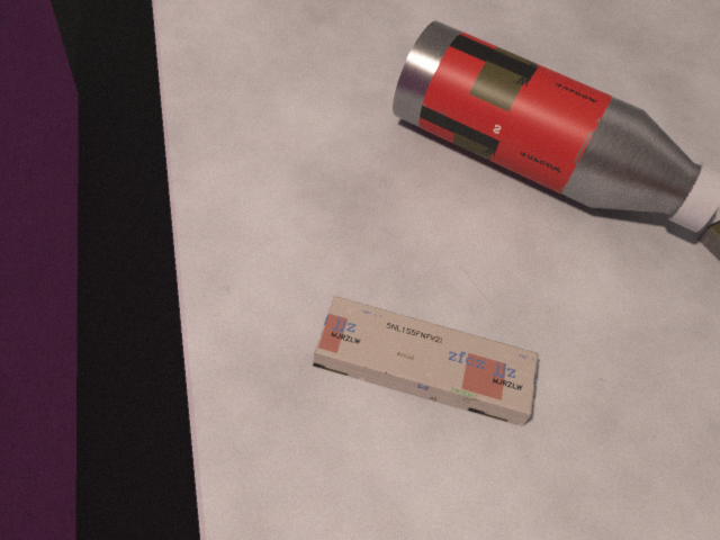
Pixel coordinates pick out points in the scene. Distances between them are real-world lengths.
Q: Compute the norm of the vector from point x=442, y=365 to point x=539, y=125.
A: Around 0.12 m
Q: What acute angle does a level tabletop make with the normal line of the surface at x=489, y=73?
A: Around 67 deg
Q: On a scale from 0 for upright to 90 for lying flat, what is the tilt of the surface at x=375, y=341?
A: Around 90 deg
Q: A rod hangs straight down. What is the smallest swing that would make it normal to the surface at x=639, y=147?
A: Around 35 deg
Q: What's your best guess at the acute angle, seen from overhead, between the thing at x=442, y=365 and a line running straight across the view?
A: Around 15 deg
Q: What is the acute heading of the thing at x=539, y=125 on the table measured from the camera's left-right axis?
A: Around 29 deg
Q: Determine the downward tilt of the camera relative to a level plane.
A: Around 55 deg
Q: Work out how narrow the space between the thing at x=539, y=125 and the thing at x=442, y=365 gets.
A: Around 0.09 m
